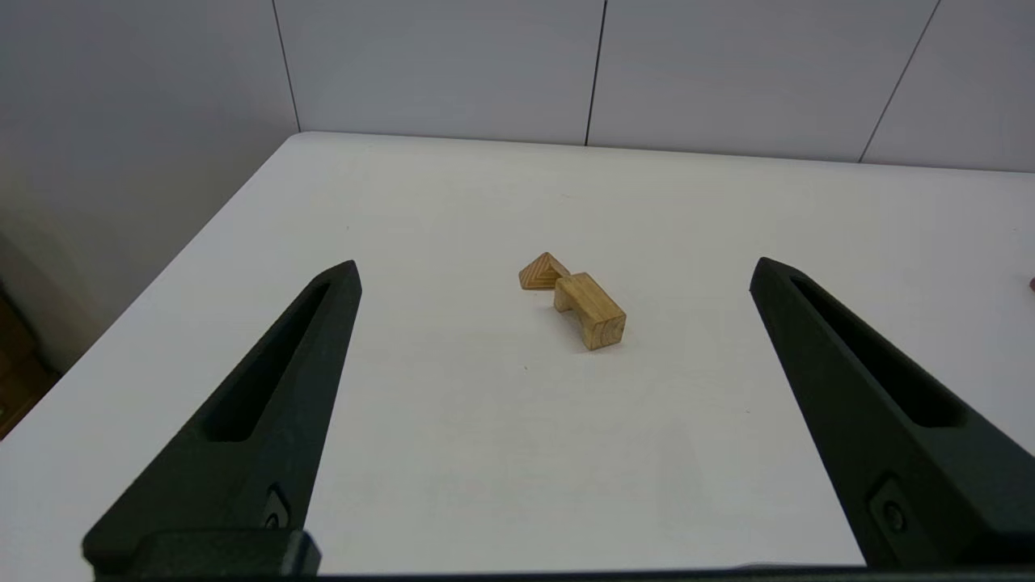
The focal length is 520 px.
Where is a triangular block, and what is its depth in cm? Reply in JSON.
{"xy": [544, 269], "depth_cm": 46.6}
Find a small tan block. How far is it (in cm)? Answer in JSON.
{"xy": [580, 296], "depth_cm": 41.2}
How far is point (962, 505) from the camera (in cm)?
6.6
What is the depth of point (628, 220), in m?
0.573
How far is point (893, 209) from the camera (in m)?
0.636
